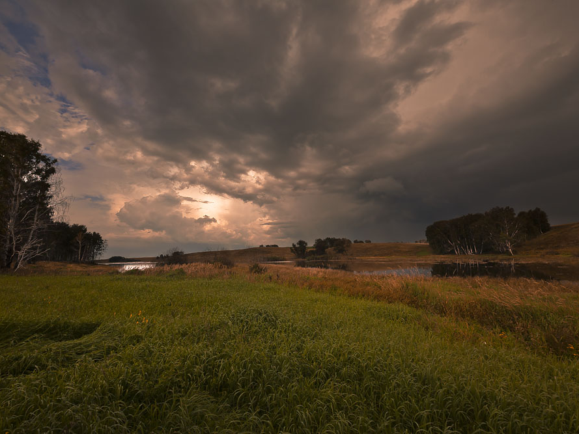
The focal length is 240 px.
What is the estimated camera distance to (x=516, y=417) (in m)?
3.50

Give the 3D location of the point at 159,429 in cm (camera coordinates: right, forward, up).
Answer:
(-167, 301, -274)

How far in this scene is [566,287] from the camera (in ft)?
47.9

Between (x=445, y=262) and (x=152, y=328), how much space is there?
6642 cm

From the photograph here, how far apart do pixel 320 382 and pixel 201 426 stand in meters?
2.05

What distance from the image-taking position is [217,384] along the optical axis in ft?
13.0

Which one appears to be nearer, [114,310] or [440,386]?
[440,386]

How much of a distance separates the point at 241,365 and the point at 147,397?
4.93 ft

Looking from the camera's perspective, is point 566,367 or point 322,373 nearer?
point 322,373

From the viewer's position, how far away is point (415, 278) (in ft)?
60.4

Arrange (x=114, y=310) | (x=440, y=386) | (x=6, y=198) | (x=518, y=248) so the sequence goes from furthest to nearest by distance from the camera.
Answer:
(x=518, y=248)
(x=6, y=198)
(x=114, y=310)
(x=440, y=386)

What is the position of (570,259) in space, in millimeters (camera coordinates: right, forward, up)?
(51965, 45684, -8015)

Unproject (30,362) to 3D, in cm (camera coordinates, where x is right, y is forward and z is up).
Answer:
(-464, 414, -262)

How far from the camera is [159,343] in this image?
510 cm

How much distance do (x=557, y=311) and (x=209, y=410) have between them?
1217 cm

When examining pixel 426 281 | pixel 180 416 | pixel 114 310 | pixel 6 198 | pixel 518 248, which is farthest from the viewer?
pixel 518 248

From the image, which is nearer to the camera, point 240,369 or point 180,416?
point 180,416

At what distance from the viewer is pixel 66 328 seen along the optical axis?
6041 millimetres

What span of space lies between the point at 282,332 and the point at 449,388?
11.9 feet

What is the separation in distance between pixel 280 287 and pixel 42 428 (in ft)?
44.9

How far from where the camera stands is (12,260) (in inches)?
912

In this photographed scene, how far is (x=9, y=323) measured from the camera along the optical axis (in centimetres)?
553

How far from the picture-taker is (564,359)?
6097mm
